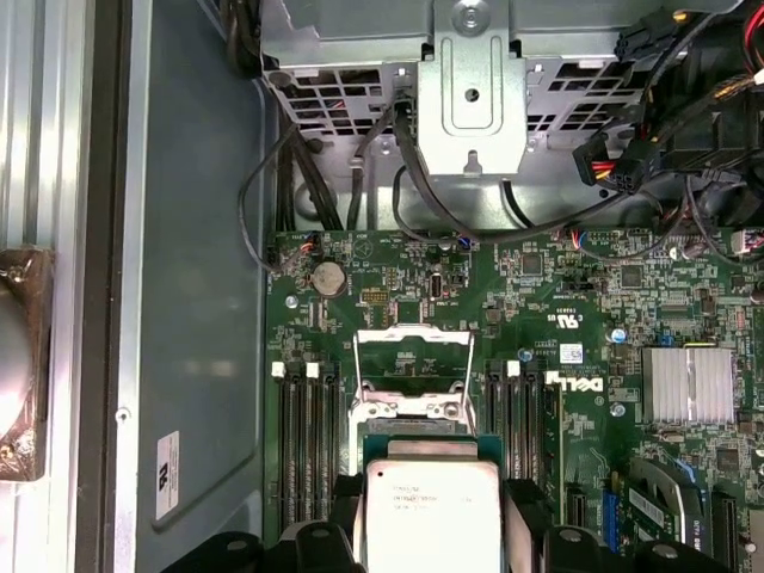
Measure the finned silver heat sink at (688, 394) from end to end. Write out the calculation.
Physical size ≈ 4.2 cm
Opposite edges: (688, 347), (688, 423)
Size in the image = 423 − 347 = 76 px
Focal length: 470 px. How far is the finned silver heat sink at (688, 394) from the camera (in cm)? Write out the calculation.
Distance = focal length × physical size / size in the image = 470 × 4.2 / 76 = 26.0 cm
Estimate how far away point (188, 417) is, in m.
0.198
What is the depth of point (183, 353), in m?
0.193
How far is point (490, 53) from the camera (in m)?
0.209
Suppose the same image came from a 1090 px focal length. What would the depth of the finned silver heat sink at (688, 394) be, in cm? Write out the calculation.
Distance = focal length × physical size / size in the image = 1090 × 4.2 / 76 = 60.2 cm
